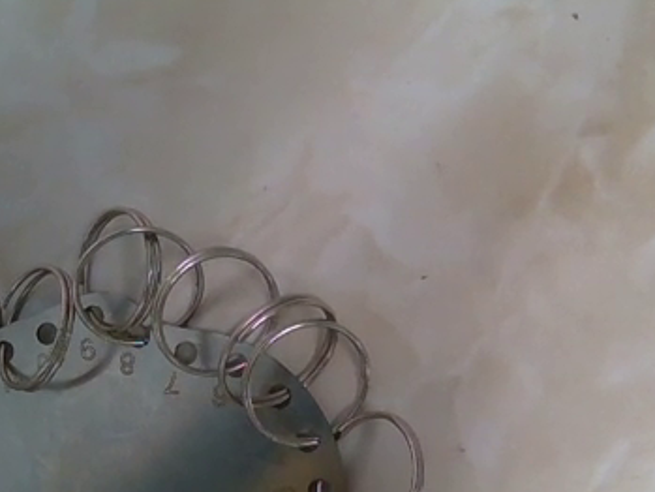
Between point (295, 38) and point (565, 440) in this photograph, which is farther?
point (295, 38)

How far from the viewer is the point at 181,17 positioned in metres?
0.147

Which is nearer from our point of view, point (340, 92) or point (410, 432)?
point (410, 432)

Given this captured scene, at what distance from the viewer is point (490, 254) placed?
12.9 cm

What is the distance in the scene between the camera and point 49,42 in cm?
15.1

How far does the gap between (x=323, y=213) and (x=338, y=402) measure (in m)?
0.034

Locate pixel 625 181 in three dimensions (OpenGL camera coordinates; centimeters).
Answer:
(5.1, 1.1, -12.7)

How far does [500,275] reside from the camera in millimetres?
128

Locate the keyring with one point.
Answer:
(40, 337)

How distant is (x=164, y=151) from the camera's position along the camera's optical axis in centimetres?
14.3

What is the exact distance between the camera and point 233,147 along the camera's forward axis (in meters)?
0.140

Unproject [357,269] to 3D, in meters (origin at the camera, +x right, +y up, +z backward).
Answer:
(0.005, -0.004, -0.132)

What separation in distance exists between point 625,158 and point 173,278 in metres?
0.083

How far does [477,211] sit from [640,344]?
0.036 m

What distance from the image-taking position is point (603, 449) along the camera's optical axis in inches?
4.72

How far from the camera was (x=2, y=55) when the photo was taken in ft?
0.499

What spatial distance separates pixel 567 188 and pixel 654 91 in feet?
0.073
